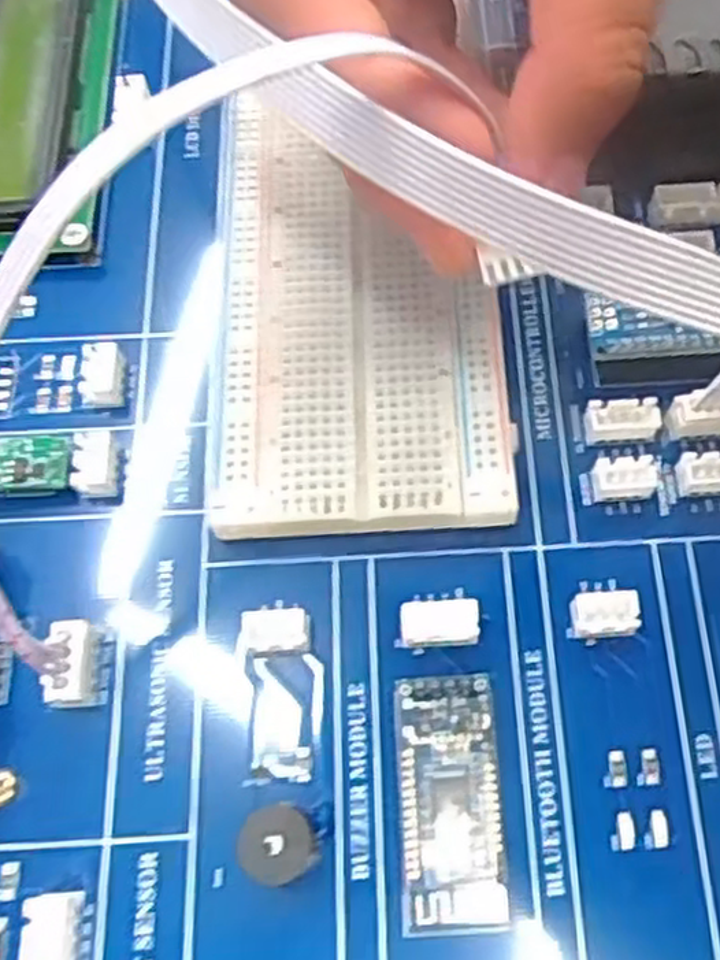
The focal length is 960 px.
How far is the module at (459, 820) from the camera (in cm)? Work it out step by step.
Edges: (442, 676), (457, 932)
Physical size ≈ 4.2 cm
Size in pixels = √((457 − 442)² + (932 − 676)²) = 256 px
Distance = focal length × physical size ÷ size in pixels = 960 × 4.2 ÷ 256 = 15.8 cm
